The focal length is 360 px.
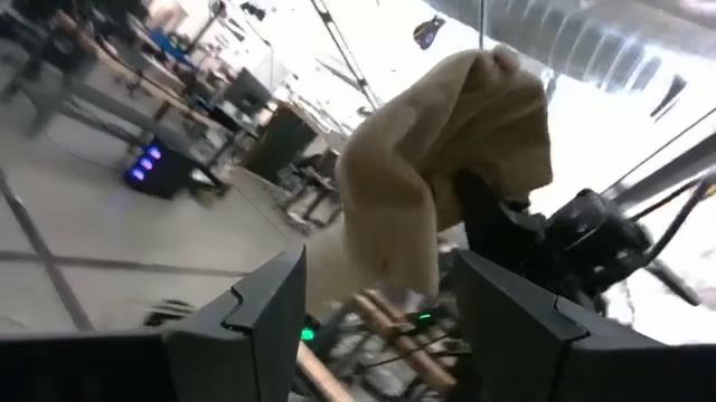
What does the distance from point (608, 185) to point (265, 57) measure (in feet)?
12.817

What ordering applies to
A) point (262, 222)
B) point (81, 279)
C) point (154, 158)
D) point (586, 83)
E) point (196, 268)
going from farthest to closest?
point (262, 222) → point (154, 158) → point (196, 268) → point (586, 83) → point (81, 279)

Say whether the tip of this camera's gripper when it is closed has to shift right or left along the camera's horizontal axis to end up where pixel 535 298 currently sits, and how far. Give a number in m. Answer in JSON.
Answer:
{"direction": "right", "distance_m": 0.026}

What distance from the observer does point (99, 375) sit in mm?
35

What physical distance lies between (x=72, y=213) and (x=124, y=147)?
1622 mm

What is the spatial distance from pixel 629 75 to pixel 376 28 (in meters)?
2.801

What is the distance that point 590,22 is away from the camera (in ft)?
6.426

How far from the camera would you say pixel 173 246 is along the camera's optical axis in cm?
292.0

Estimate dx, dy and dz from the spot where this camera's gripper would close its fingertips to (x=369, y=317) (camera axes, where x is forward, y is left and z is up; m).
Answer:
(1.566, -0.034, -0.507)

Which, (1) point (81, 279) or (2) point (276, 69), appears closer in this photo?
(1) point (81, 279)

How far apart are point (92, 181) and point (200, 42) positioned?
2147 millimetres

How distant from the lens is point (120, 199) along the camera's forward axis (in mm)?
2910

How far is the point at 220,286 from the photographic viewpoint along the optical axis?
2924 mm

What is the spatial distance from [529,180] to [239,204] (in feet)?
17.054

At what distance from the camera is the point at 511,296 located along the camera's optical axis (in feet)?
0.250

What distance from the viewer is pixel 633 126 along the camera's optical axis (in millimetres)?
2219

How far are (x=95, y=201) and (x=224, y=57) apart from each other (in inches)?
95.64

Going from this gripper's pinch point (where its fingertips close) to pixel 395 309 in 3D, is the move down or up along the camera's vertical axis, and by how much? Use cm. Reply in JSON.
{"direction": "down", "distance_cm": 55.4}

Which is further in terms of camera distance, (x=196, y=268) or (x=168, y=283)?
(x=196, y=268)

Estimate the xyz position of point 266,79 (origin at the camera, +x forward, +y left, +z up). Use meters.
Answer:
(4.569, 1.181, 1.574)

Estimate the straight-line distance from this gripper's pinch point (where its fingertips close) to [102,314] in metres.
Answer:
2.198

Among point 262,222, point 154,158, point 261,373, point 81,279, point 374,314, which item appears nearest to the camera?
point 261,373

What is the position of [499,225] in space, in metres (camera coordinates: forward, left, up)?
(0.279, -0.108, -0.016)

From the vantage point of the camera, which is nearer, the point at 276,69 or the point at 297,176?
the point at 276,69

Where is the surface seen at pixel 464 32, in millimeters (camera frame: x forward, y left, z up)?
(3253, -944, 1548)

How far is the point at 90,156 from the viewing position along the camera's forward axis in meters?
3.143

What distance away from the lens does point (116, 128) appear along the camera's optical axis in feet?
11.416
